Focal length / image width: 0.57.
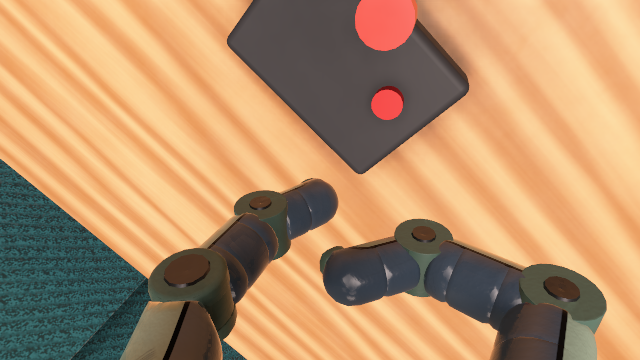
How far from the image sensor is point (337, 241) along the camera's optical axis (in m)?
0.465

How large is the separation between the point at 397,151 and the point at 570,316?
0.338 metres

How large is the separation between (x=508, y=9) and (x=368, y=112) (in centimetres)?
13.5

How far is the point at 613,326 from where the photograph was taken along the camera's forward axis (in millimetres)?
417

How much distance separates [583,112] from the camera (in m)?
0.320

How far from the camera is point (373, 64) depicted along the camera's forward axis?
308 millimetres

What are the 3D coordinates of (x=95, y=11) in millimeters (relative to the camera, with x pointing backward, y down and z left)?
(-399, -180, 240)

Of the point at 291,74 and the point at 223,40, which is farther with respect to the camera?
the point at 223,40

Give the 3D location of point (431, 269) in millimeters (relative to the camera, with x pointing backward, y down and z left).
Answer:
(-65, 16, -19)

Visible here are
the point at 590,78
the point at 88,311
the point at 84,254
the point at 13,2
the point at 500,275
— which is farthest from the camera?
the point at 84,254

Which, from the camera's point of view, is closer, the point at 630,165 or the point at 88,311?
the point at 630,165

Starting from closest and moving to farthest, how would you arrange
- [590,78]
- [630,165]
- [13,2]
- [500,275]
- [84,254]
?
[500,275], [590,78], [630,165], [13,2], [84,254]

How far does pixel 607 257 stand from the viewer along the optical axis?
0.378 m

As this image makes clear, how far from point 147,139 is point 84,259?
40.7 cm

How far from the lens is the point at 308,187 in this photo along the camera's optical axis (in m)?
0.085

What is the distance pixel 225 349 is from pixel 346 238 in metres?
0.612

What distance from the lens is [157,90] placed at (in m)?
0.427

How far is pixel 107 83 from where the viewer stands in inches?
17.40

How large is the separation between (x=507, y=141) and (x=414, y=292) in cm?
32.5

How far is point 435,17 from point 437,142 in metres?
0.114

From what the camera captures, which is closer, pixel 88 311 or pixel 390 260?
pixel 390 260

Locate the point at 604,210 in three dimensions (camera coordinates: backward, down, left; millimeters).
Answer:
(-356, 29, -271)

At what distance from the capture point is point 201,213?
0.506 m
